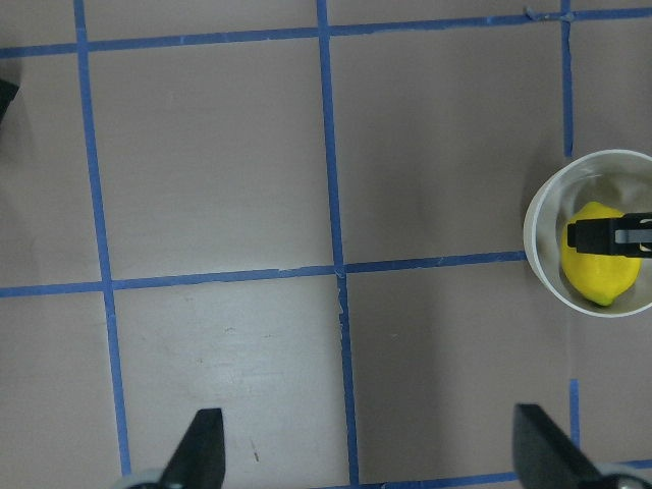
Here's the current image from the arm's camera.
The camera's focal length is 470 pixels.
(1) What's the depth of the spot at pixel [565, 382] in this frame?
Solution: 19.7 in or so.
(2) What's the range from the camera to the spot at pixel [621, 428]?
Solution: Roughly 20.0 in from the viewpoint.
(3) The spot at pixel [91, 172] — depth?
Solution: Roughly 18.7 in.
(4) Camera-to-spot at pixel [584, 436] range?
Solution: Roughly 20.0 in from the viewpoint.
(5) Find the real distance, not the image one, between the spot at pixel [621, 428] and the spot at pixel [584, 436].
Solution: I'd say 1.7 in.
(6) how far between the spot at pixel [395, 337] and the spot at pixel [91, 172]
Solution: It's about 13.9 in.
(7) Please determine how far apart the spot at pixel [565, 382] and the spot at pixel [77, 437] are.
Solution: About 20.4 in.
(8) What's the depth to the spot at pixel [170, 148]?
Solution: About 18.7 in.
